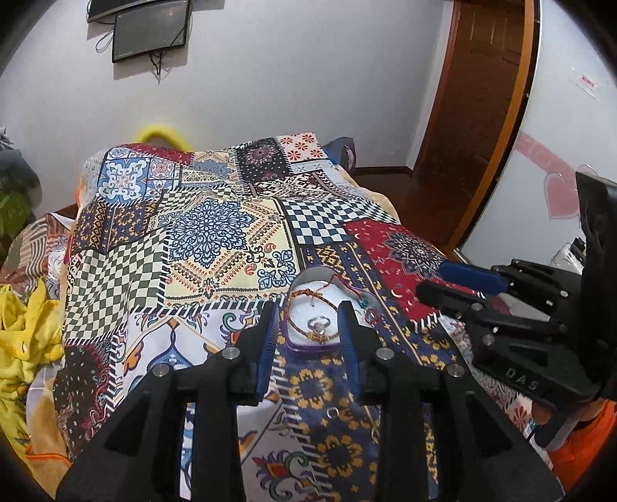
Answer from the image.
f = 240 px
| pixel (307,44) z distance from camera (centimetres) | 99.5 |
| sensor-to-pixel (214,60) distance (centimetres) | 86.7 |
| nearest pick (pixel (305,263), pixel (451,209)) | pixel (305,263) |
| line length pixel (241,100) to pixel (213,105) (centimetres) | 16.2 |
| lens-to-pixel (177,178) distance (centimetres) | 46.8 |
| pixel (213,105) depth estimate (centimetres) | 105.4 |
| pixel (241,100) z-depth (centimetres) | 110.4 |
